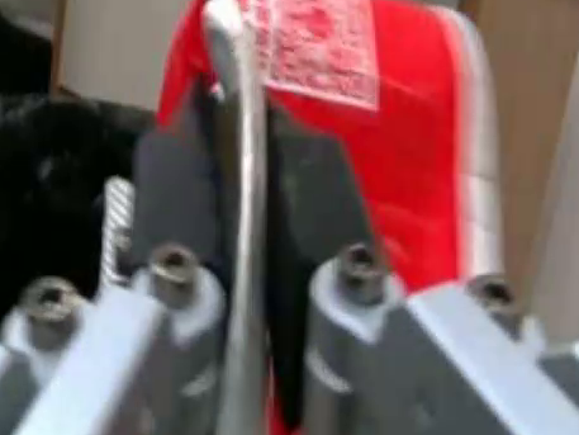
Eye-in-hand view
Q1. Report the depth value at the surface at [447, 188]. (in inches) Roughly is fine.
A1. 6in.

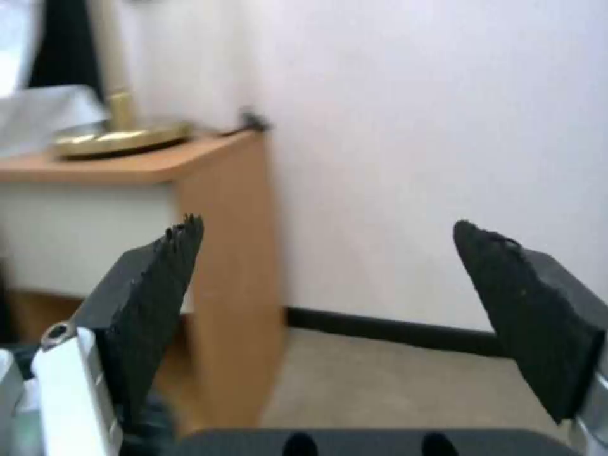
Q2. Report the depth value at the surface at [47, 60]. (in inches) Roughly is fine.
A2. 30in.

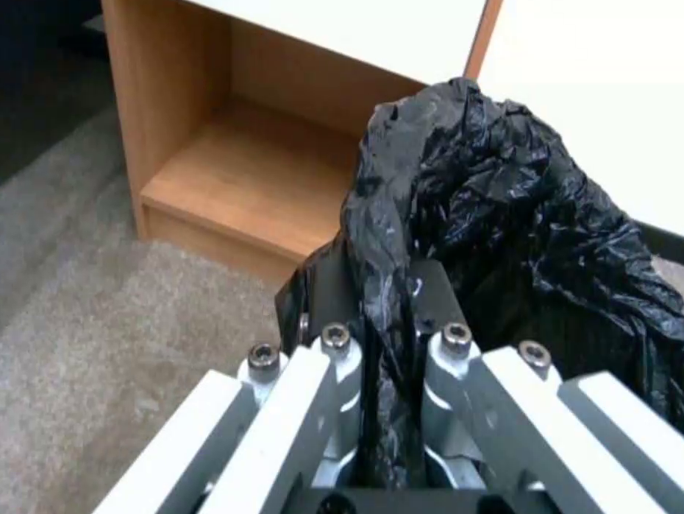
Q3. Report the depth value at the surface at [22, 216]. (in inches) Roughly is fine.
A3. 20in.

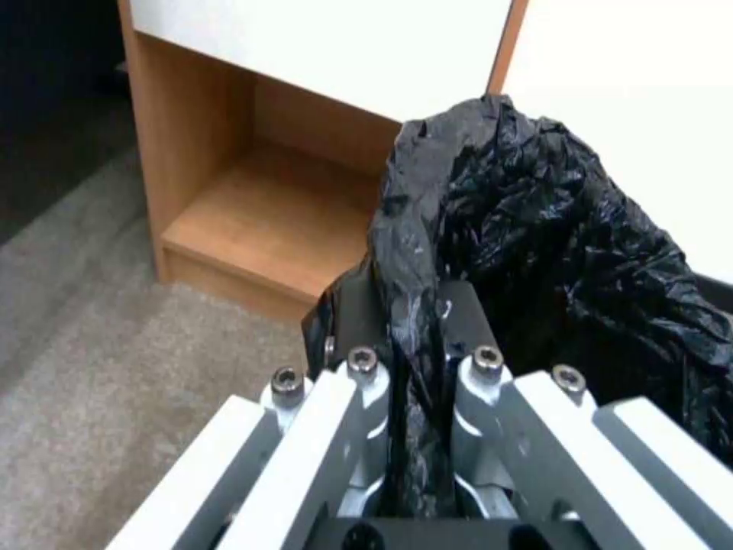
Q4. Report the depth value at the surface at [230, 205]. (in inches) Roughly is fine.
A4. 23in.

